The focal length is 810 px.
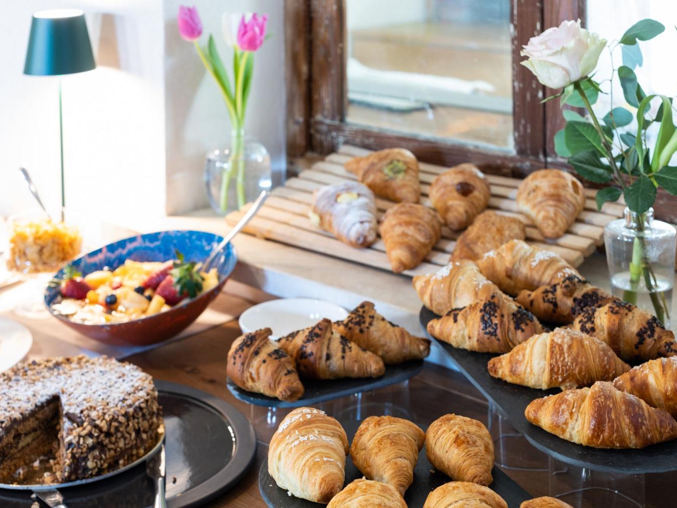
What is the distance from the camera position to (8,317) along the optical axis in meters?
1.63

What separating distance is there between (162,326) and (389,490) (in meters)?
0.69

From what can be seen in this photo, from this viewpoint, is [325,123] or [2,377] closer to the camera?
[2,377]

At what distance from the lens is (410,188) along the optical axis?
1.68 meters

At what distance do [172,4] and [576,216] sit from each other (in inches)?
38.6

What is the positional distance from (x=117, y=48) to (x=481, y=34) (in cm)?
83

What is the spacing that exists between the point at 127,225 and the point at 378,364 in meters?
0.93

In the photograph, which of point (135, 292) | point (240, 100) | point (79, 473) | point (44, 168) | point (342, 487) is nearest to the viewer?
point (342, 487)

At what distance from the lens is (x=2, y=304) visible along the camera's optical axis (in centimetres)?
169

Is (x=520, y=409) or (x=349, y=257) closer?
(x=520, y=409)

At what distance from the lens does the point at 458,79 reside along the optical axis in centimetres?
179

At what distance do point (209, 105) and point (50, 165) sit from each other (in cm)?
59

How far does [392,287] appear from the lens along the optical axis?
150 cm

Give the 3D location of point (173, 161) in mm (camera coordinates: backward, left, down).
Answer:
(-1894, 386, -216)

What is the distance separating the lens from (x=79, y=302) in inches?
57.7

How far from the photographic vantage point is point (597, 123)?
110 centimetres

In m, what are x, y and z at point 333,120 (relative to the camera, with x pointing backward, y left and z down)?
(-2.04, 0.01, -0.33)

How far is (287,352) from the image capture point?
3.83 feet

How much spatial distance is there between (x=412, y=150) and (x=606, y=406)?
107 centimetres

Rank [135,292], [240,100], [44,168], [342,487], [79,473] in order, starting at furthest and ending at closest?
[44,168]
[240,100]
[135,292]
[79,473]
[342,487]

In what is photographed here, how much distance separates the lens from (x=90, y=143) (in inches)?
80.2

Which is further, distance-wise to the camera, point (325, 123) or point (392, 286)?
point (325, 123)

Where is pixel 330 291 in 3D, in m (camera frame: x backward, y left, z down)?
(-1.52, 0.01, 0.07)
